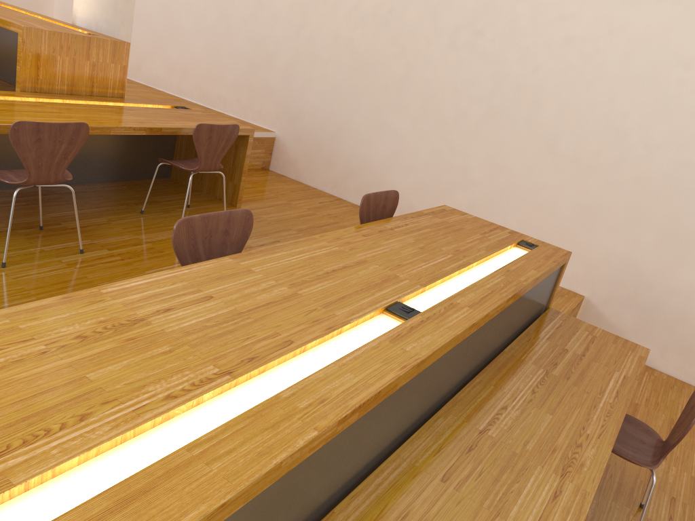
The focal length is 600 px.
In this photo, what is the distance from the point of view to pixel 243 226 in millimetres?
2232

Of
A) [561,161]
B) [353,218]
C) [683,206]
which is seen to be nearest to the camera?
[683,206]

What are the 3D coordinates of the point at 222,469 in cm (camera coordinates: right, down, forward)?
(-22, 37, 107)

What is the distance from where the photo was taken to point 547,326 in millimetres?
2961

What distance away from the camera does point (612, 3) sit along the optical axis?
4.12 m

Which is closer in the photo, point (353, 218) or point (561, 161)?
point (561, 161)

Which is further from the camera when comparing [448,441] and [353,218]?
[353,218]

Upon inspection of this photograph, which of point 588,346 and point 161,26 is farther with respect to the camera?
point 161,26

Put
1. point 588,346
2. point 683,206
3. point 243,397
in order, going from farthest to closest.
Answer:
point 683,206, point 588,346, point 243,397

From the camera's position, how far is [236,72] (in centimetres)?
596

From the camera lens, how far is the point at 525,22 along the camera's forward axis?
4443 millimetres

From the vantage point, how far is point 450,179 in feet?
16.3

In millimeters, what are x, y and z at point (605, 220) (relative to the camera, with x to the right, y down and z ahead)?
(1880, -289, 4382)

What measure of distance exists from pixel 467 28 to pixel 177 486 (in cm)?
444

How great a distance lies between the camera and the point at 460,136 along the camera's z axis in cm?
485

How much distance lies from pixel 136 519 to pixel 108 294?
77 centimetres

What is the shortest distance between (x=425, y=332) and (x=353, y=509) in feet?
1.82

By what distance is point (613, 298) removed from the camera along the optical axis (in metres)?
4.45

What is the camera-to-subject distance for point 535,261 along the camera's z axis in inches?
112

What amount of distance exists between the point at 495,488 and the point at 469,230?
1.62 metres

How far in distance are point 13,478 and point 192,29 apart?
599 centimetres

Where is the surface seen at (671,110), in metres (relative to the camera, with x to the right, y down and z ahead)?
(2.18, -1.01, 4.04)

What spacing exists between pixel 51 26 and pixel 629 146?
13.1ft
